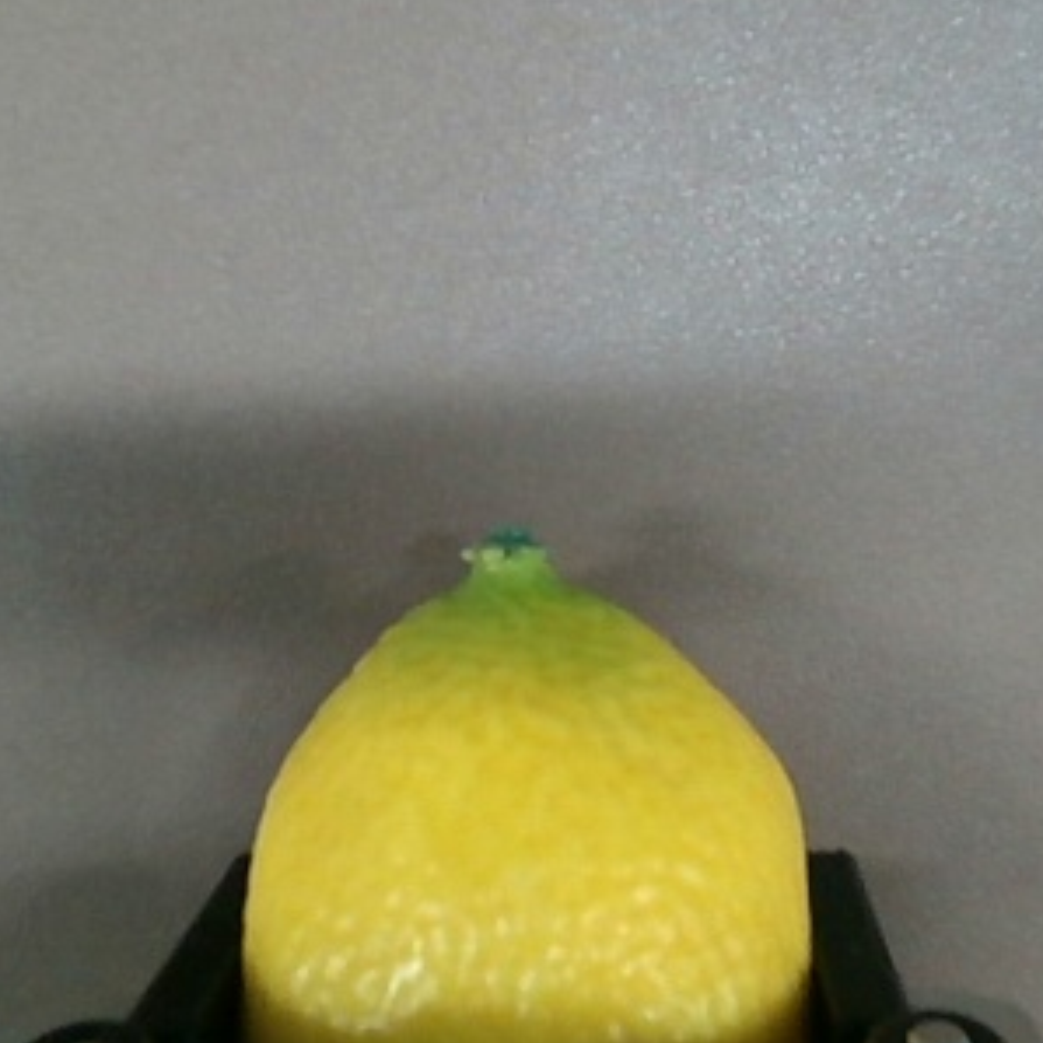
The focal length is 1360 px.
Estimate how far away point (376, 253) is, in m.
0.164
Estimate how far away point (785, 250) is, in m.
0.165
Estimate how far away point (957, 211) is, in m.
0.165
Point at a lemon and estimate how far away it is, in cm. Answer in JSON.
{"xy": [530, 936], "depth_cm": 11.2}
